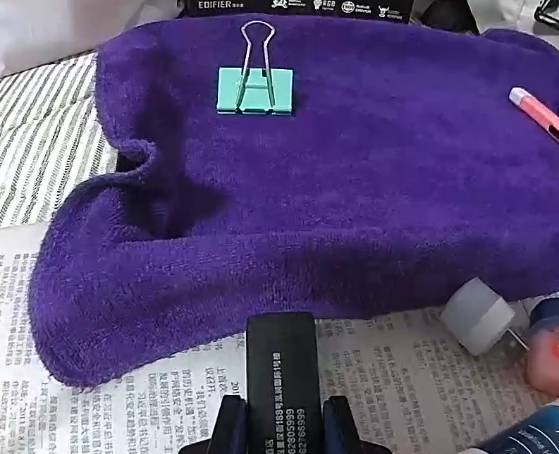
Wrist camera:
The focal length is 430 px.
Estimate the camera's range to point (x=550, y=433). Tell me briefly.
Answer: Somewhere near 98 mm.
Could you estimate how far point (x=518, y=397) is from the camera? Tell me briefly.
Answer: 138 mm.
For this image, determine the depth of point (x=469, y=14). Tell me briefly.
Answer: Approximately 411 mm.
